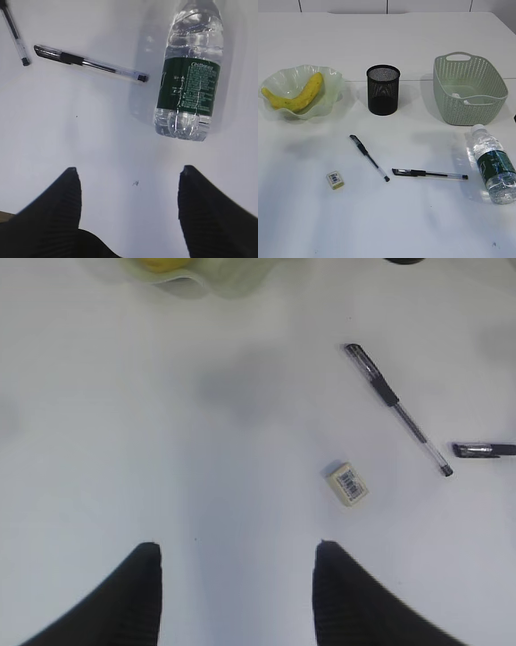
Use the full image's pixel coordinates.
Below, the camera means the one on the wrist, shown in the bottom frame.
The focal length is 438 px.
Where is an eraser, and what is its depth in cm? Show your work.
Position in the image: (346, 483)
Edges: (335, 468), (358, 500)
Size in pixels = √((358 - 335)² + (500 - 468)²) = 39 px
True size ≈ 3.2 cm
Depth = focal length × true size / size in pixels = 438 × 3.2 / 39 = 35.9 cm
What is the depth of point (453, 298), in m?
0.43
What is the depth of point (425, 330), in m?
0.42
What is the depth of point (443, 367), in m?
0.42
